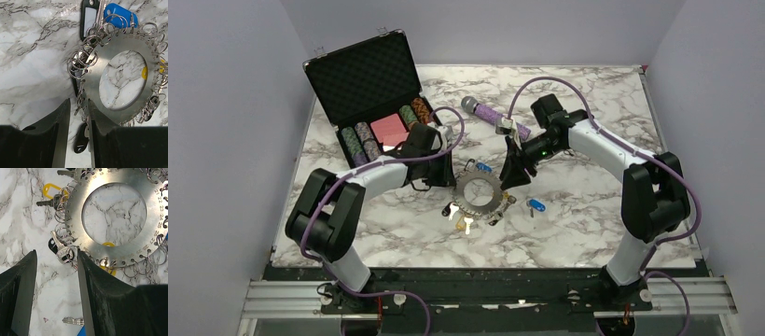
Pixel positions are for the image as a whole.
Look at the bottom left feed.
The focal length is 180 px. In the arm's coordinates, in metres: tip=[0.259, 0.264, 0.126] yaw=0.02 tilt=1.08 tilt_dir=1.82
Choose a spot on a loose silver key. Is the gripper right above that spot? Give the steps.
Loose silver key: at (71, 320)
Going straight down, the gripper lands at: (90, 256)
Error right in the picture ~ -0.031 m
Error up in the picture ~ -0.088 m
Picture right, in the arm's axes = (cos(yaw), sin(yaw)) = (cos(0.02), sin(0.02)) = (1.000, 0.020)
Picture up, in the arm's axes = (-sin(yaw), cos(yaw)) = (-0.020, 1.000)
Move = error right * picture right + error up * picture up = -0.031 * (1.000, 0.020) + (-0.088) * (-0.020, 1.000) = (-0.029, -0.089) m
New position = tip + move = (0.259, 0.264) + (-0.029, -0.089) = (0.230, 0.175) m
Length of the move = sqrt((-0.029)**2 + (-0.089)**2) = 0.094 m
Lined up (within 0.02 m)? 0.094 >= 0.02, so no
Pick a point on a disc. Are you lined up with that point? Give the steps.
Disc: at (74, 207)
Going straight down, the gripper lands at: (90, 256)
Error right in the picture ~ -0.021 m
Error up in the picture ~ 0.071 m
Picture right, in the arm's axes = (cos(yaw), sin(yaw)) = (cos(0.02), sin(0.02)) = (1.000, 0.020)
Picture up, in the arm's axes = (-sin(yaw), cos(yaw)) = (-0.020, 1.000)
Move = error right * picture right + error up * picture up = -0.021 * (1.000, 0.020) + 0.071 * (-0.020, 1.000) = (-0.022, 0.071) m
New position = tip + move = (0.259, 0.264) + (-0.022, 0.071) = (0.237, 0.335) m
Length of the move = sqrt((-0.022)**2 + 0.071**2) = 0.074 m
Lined up (within 0.02 m)? 0.074 >= 0.02, so no
